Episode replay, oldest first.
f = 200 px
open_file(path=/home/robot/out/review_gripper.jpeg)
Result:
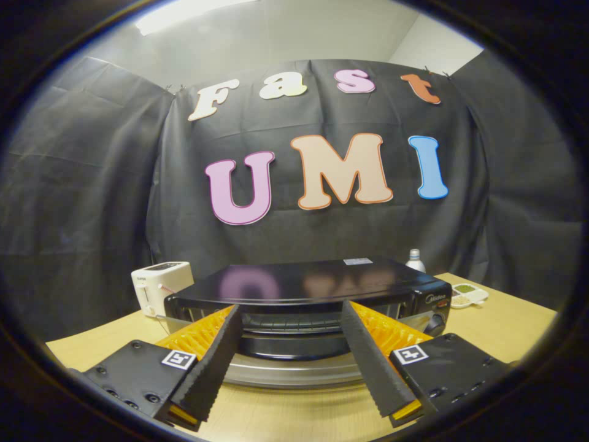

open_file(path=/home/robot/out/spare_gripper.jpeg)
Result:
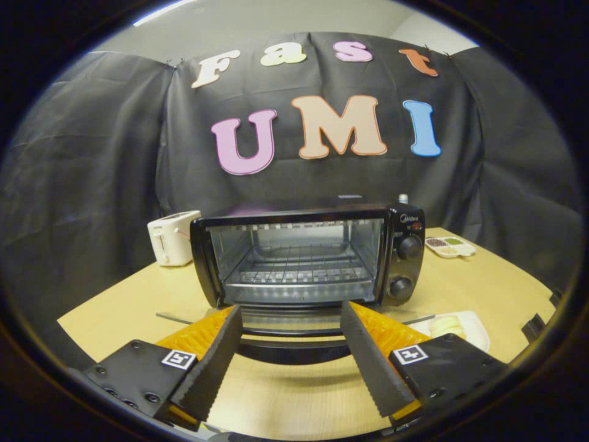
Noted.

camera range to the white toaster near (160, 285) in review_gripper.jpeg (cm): 40
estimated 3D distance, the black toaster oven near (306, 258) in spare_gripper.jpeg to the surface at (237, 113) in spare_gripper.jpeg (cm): 74
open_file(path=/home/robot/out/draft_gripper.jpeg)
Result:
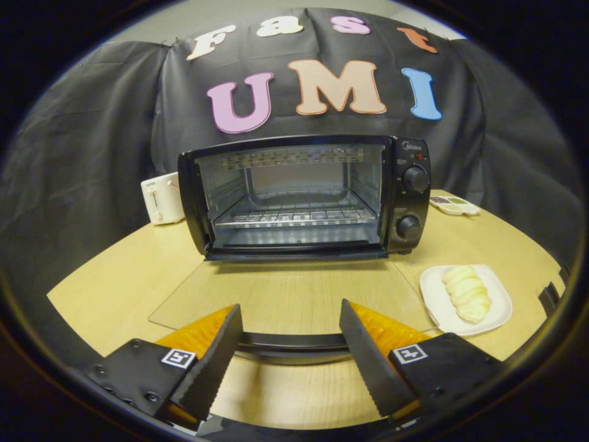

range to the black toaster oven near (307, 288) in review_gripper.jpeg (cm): 22
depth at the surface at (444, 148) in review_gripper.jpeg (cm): 62
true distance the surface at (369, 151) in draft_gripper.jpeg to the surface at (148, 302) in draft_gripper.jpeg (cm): 42
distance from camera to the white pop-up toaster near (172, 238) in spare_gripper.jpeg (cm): 51
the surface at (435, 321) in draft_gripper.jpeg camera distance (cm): 15
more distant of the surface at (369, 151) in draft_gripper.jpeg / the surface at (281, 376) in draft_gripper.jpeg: surface at (369, 151) in draft_gripper.jpeg
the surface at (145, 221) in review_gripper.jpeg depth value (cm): 75
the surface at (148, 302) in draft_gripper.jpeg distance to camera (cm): 22
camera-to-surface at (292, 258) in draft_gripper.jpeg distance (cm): 28
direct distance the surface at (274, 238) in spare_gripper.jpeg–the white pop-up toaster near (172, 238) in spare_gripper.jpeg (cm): 31
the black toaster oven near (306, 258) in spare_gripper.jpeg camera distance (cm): 44
